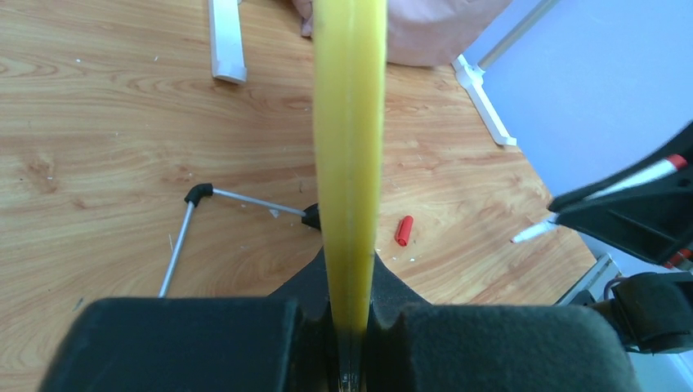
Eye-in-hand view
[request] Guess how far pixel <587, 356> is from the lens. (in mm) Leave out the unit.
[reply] 32
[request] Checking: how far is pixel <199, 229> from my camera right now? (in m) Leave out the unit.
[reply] 0.280
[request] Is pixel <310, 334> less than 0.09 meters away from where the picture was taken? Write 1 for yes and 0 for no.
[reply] 1
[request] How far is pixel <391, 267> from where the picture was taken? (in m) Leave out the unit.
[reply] 0.374
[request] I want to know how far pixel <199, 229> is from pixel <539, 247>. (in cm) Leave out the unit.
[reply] 52.8
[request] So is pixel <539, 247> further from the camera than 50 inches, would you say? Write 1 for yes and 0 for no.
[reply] 0
